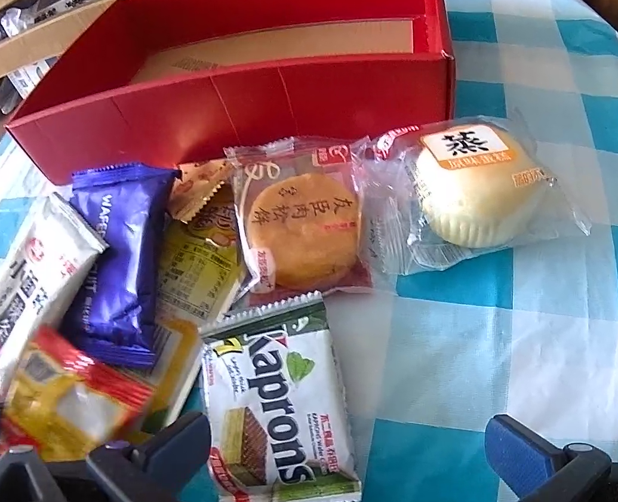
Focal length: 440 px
Can you see the open red box? Yes.
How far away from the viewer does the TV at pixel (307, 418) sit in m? This image doesn't seem to have a TV in it.
Give a pixel on a yellow packet, and its distance along the optical axis in m. (197, 264), 0.213 m
